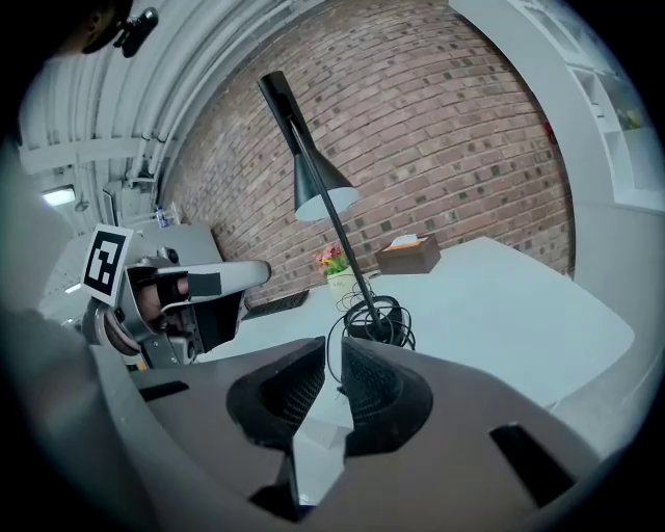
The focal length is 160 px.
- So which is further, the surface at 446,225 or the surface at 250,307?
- the surface at 250,307
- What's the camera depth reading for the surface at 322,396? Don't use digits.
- twenty-one centimetres
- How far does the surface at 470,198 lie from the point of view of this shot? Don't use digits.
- forty-nine centimetres
